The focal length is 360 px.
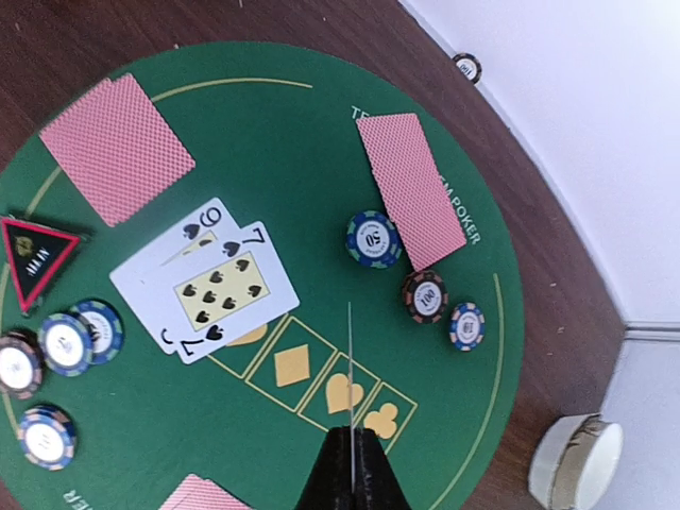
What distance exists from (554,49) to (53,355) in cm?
49.1

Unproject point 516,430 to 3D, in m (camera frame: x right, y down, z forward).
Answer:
(0.192, 0.200, 0.339)

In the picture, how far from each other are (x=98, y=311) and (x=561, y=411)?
1.663 feet

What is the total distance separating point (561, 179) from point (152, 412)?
0.496m

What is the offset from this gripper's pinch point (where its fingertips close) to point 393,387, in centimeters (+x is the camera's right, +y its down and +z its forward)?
(3.7, 5.2, 17.9)

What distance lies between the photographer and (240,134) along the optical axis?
235mm

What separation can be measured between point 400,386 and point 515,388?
0.156 metres

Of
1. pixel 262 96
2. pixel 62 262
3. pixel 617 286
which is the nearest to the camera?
pixel 62 262

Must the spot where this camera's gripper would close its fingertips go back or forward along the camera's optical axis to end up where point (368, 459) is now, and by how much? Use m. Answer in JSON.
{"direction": "back", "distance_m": 0.018}

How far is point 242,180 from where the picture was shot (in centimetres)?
23.3

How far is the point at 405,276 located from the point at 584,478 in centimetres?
32.6

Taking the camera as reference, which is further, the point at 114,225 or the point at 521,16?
the point at 521,16

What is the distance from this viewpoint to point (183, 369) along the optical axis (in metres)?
0.206

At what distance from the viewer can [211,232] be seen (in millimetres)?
222

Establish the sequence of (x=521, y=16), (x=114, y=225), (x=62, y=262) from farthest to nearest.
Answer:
(x=521, y=16), (x=114, y=225), (x=62, y=262)

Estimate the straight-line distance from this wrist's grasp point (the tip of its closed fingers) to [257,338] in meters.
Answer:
0.150

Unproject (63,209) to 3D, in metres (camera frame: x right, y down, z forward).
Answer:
(-0.179, -0.027, 0.179)

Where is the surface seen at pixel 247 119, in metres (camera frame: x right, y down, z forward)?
(-0.069, -0.094, 0.237)

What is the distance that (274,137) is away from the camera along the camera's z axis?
24.5 centimetres

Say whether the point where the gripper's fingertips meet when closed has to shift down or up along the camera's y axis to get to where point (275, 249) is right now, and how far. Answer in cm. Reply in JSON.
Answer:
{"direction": "up", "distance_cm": 5.7}

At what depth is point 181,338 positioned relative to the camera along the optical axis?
207mm

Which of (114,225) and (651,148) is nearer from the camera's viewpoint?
(114,225)

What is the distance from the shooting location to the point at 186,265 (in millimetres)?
213

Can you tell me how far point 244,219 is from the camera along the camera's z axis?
232mm

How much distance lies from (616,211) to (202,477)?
53.4cm

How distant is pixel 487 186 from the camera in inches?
13.19
